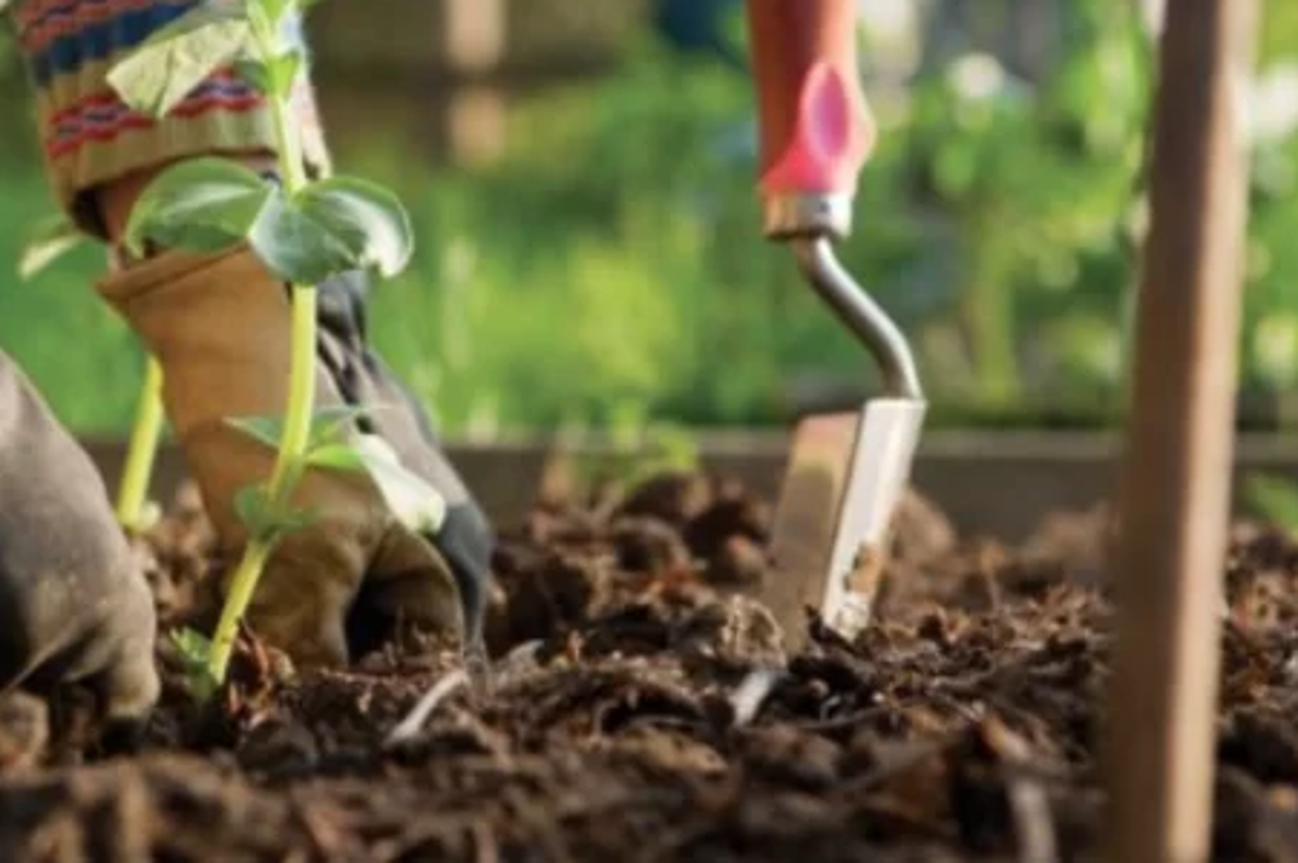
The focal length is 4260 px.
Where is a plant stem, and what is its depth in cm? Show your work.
Location: (292, 418)
Edges: (223, 683), (286, 96)
Size in pixels = √((286 - 223)² + (683 - 96)²) = 590 px
Physical size ≈ 18.4 cm
Depth = focal length × physical size / size in pixels = 4260 × 18.4 / 590 = 132.9 cm
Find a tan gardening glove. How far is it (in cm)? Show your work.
Location: (349, 513)
Edges: (168, 254), (450, 642)
Size in pixels = √((450 - 168)² + (642 - 254)²) = 480 px
Physical size ≈ 16.3 cm
Depth = focal length × physical size / size in pixels = 4260 × 16.3 / 480 = 144.7 cm
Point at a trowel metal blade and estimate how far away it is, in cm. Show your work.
Location: (838, 513)
Edges: (795, 651), (879, 398)
Size in pixels = √((879 - 795)² + (651 - 398)²) = 267 px
Physical size ≈ 9.6 cm
Depth = focal length × physical size / size in pixels = 4260 × 9.6 / 267 = 153.2 cm
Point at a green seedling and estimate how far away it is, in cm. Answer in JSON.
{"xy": [231, 188], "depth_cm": 129.7}
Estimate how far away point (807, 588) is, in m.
1.519
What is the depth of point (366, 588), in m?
1.450
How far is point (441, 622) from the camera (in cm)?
144.1
